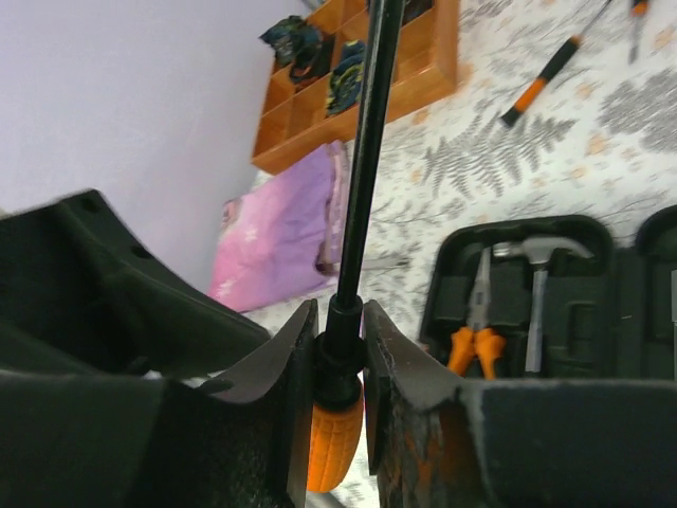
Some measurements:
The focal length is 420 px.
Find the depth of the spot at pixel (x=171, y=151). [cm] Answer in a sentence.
The distance between the lens and the spot at pixel (x=171, y=151) is 69 cm.
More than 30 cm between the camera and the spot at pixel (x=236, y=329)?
no
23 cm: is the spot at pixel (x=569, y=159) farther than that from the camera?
yes
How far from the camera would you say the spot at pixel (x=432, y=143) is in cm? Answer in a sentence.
The spot at pixel (x=432, y=143) appears at a camera distance of 47 cm.
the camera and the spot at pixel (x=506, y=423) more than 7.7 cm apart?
no
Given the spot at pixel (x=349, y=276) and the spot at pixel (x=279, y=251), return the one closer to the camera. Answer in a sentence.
The spot at pixel (x=349, y=276) and the spot at pixel (x=279, y=251) differ in depth, and the closer of them is the spot at pixel (x=349, y=276).
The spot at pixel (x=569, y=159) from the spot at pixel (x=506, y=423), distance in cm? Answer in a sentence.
A string stretched from the spot at pixel (x=569, y=159) to the spot at pixel (x=506, y=423) would measure 38 cm.
